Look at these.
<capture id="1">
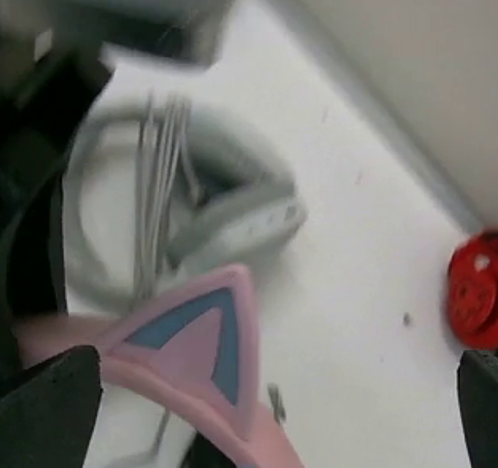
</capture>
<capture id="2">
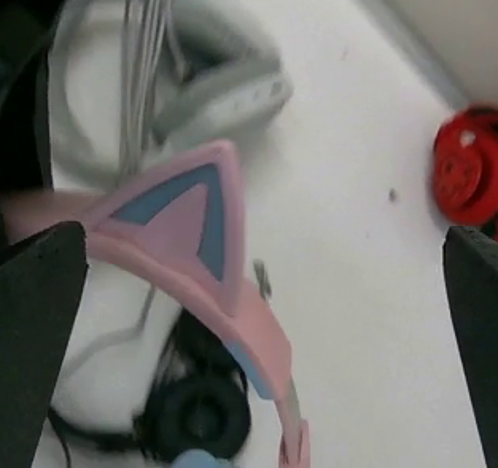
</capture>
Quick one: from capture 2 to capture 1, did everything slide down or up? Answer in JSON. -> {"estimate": "down"}
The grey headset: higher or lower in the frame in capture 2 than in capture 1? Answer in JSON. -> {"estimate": "higher"}
